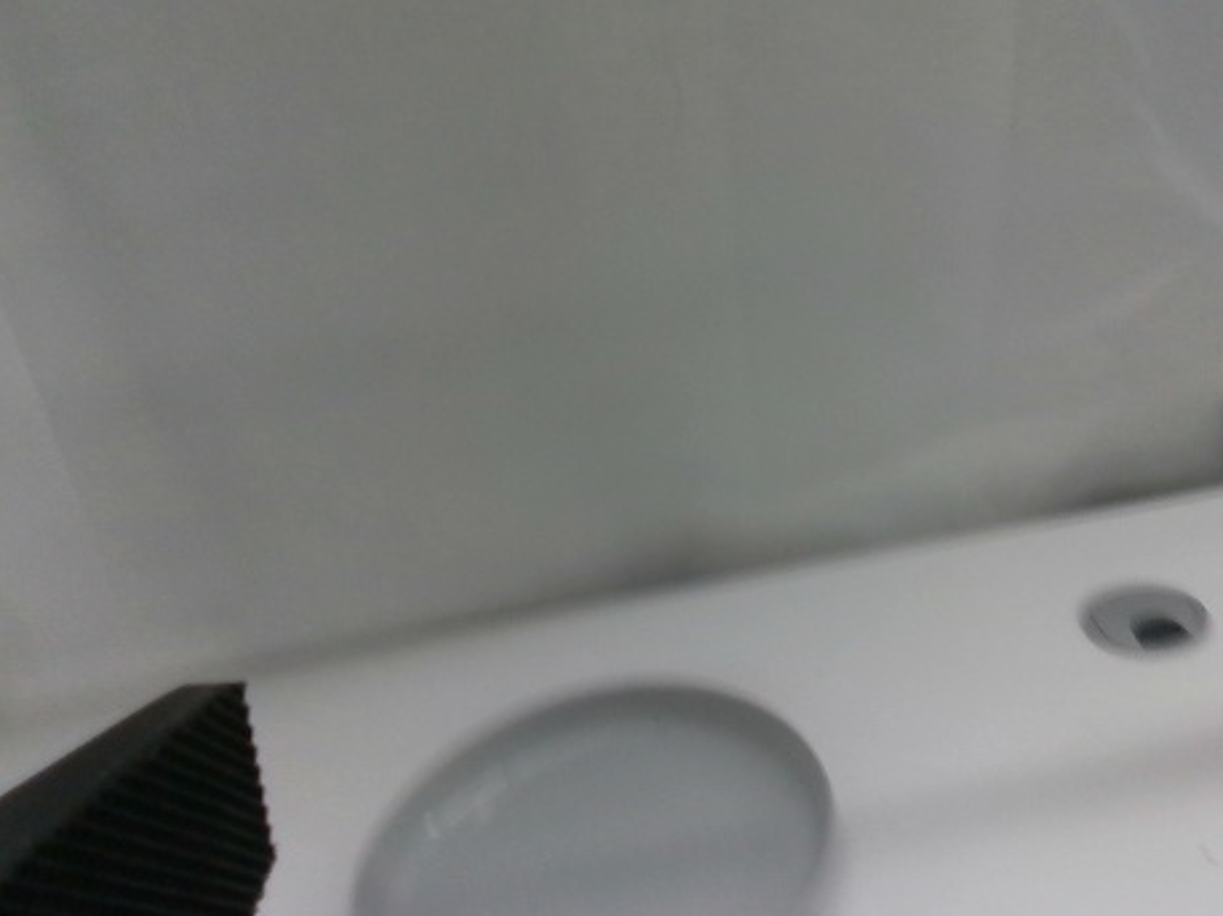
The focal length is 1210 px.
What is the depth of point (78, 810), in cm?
9.0
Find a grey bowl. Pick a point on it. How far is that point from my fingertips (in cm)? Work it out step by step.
Where the fingertips would meet: pixel (790, 754), depth ≈ 11.9 cm
Grey bowl: pixel (604, 810), depth ≈ 49.3 cm
Forward = object depth - fingertip depth = 49.3 - 11.9 = 37.4 cm
Right of the fingertips ≈ -5.5 cm
Down from the fingertips ≈ 12.2 cm
Straight-line distance = √(forward² + right² + down²) = √(37.4² + (-5.5)² + 12.2²) = 39.7 cm
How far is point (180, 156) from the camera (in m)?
0.546
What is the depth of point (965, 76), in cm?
58.9
